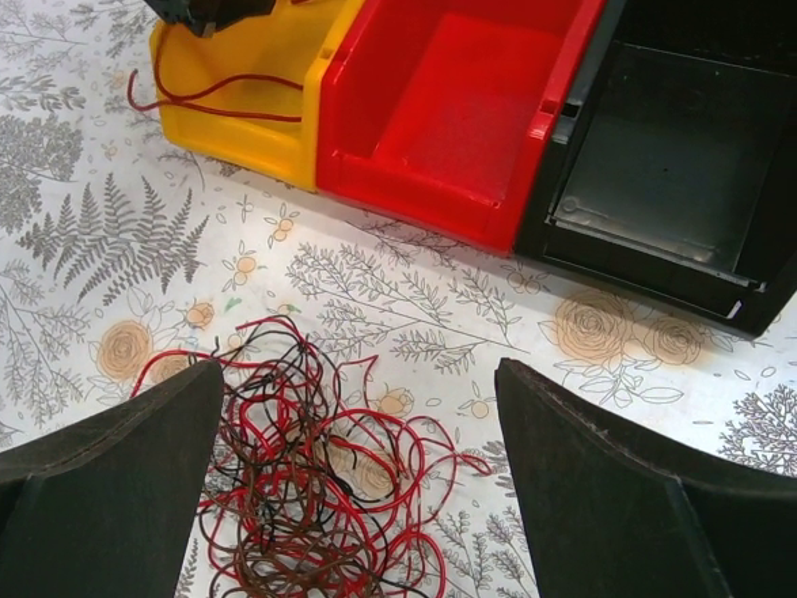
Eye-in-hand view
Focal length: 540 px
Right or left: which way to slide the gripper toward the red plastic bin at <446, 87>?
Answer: Right
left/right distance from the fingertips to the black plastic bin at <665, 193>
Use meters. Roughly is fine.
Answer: 0.17 m to the right
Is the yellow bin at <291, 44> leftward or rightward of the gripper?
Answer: Left
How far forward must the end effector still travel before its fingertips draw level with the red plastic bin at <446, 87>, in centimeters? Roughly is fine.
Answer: Roughly 26 cm
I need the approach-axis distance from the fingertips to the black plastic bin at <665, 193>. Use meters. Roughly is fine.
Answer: Roughly 0.16 m
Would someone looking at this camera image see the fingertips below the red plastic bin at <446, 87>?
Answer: Yes
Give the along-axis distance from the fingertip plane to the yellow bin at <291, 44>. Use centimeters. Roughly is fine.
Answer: Roughly 32 cm
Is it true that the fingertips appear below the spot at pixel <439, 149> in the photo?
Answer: Yes
